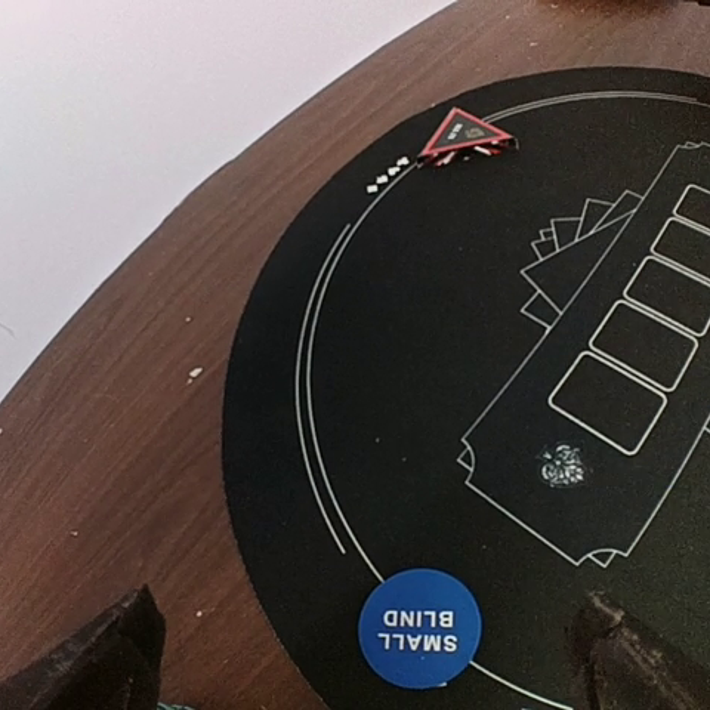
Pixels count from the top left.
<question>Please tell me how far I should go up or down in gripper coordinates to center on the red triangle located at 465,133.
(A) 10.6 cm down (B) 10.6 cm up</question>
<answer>(B)</answer>
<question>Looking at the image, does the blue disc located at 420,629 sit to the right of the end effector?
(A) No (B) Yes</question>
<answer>(B)</answer>
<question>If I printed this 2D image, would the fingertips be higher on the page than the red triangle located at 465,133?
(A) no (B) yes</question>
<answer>(A)</answer>
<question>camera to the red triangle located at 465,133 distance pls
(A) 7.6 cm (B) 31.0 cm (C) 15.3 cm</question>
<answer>(B)</answer>
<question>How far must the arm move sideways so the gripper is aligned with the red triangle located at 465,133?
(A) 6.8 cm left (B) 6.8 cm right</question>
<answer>(B)</answer>
